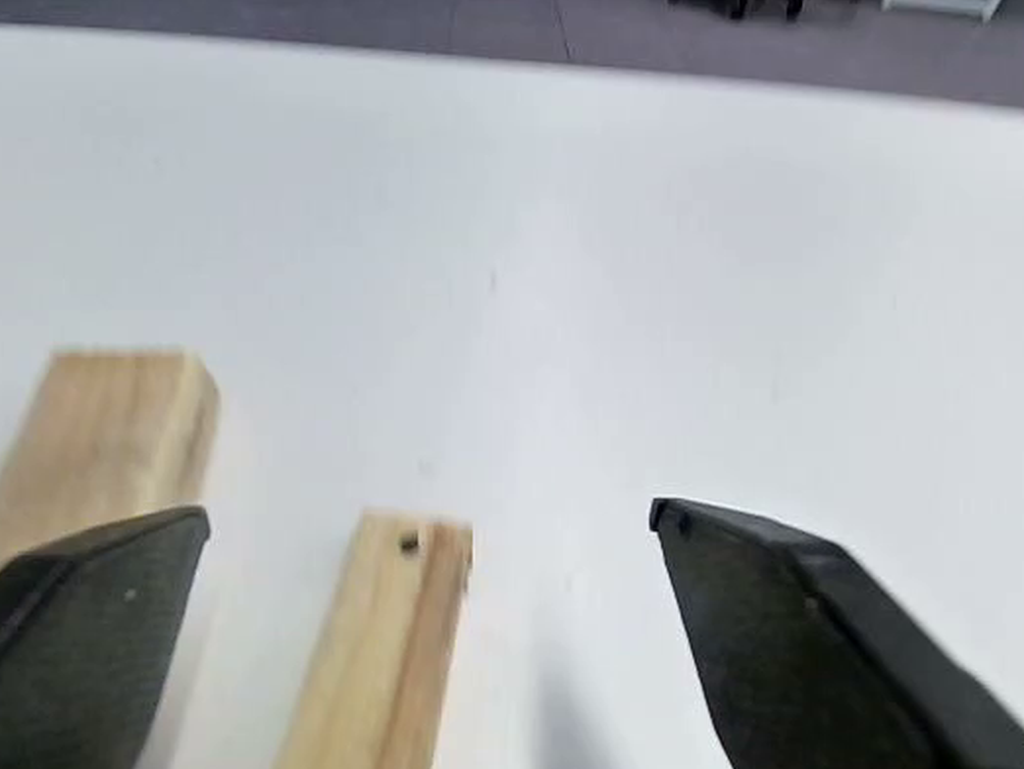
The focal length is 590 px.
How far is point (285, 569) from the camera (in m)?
0.146
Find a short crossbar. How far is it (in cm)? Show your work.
Position in the image: (358, 699)
Edge pixels: (303, 689), (440, 716)
Span in the image = sqrt((440 - 303)^2 + (716 - 689)^2) = 140 px
Real span: about 2.6 cm
Depth = focal length * real span / span in the image = 590 * 2.6 / 140 = 11.0 cm
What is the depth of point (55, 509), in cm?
12.8
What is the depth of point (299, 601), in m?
0.141
